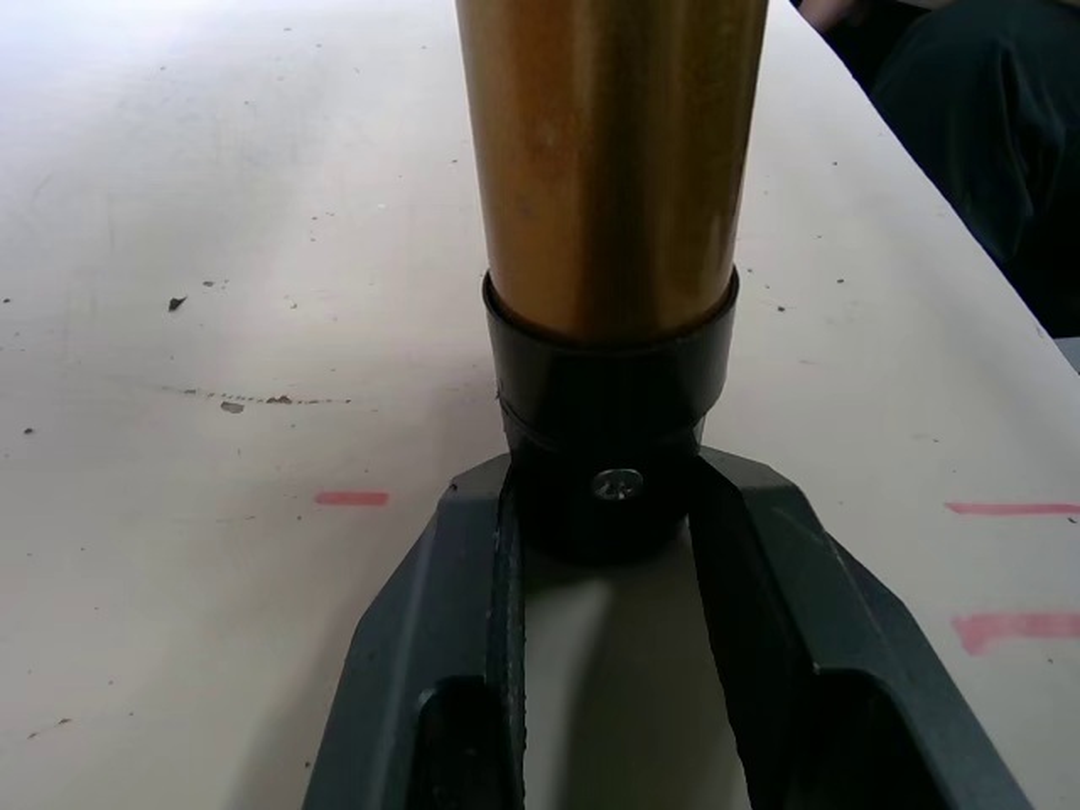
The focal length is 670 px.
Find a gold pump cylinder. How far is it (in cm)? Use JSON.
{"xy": [583, 243], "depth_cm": 6.3}
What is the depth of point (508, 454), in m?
0.095
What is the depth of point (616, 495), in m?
0.083
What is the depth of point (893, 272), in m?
0.152
